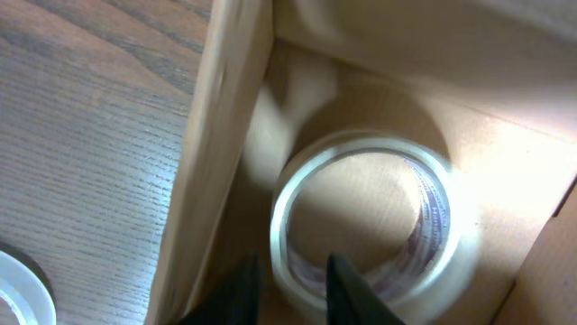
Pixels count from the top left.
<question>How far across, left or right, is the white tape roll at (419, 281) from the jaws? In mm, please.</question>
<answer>right: 68</answer>
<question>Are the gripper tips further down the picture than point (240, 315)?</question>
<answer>no</answer>
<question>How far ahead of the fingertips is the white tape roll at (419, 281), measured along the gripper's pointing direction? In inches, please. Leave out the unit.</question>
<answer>1.5</answer>
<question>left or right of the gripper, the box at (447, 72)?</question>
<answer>right</answer>
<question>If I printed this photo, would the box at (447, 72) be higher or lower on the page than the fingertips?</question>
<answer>higher</answer>
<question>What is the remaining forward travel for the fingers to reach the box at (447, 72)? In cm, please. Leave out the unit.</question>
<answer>7.8</answer>
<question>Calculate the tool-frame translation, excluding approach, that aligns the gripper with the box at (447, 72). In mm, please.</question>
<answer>right: 78, then up: 49</answer>
